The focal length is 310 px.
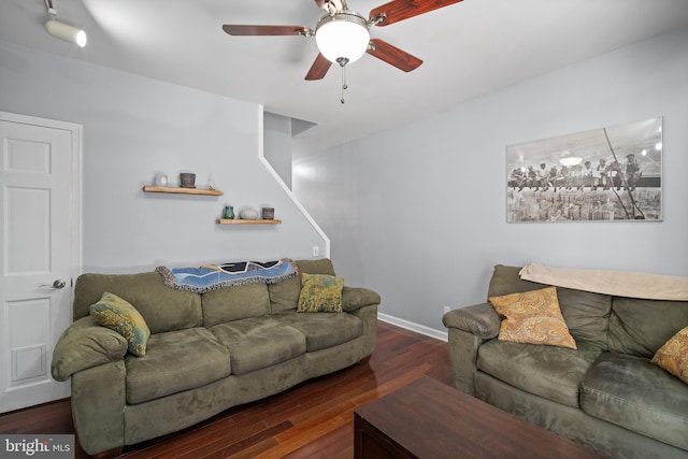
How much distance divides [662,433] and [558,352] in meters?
0.62

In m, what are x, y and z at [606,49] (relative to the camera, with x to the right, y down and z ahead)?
(2.07, -1.41, 2.48)

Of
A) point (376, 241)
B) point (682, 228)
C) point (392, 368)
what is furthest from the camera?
point (376, 241)

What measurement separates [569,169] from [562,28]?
3.65 feet

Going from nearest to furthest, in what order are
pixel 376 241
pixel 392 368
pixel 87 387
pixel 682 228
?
pixel 87 387, pixel 682 228, pixel 392 368, pixel 376 241

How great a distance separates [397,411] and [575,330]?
1.69 metres

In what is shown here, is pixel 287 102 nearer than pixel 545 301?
No

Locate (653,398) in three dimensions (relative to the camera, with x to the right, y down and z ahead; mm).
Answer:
(1553, 848, 1582)

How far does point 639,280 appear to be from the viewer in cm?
223

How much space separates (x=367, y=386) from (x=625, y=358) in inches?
70.6

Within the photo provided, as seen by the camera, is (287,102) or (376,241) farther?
(376,241)

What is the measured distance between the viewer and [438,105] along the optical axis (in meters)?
3.56

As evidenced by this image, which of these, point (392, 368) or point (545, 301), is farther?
point (392, 368)

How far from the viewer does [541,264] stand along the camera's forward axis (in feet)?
9.28

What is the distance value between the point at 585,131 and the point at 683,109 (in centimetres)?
56

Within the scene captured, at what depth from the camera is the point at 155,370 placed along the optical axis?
1916 mm

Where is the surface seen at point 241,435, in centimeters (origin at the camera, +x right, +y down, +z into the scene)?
(-66, 134, 204)

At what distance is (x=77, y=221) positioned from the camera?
258 cm

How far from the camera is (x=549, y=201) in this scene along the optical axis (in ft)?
9.30

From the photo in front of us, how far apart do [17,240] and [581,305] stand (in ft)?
14.0

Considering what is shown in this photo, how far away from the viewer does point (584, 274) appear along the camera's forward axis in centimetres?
246

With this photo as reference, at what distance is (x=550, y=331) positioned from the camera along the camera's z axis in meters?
2.21

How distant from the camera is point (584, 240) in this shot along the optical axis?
8.70ft
